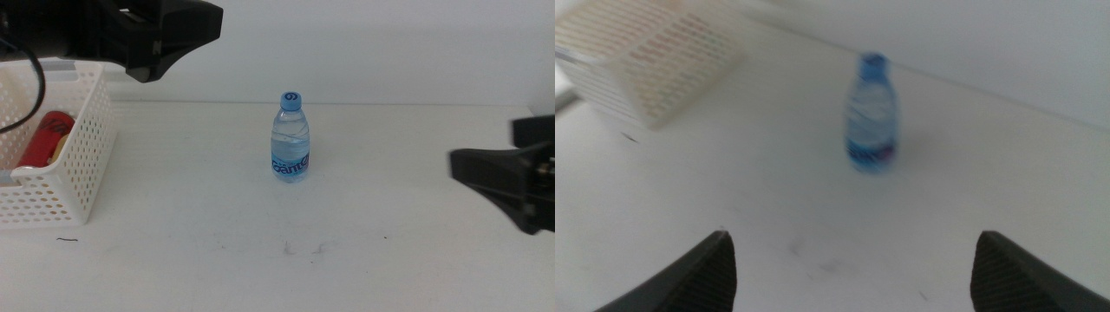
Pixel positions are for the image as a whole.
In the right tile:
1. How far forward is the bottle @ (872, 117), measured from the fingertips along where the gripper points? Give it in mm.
About 335 millimetres.
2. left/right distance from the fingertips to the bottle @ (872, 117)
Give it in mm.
Right 37 millimetres.
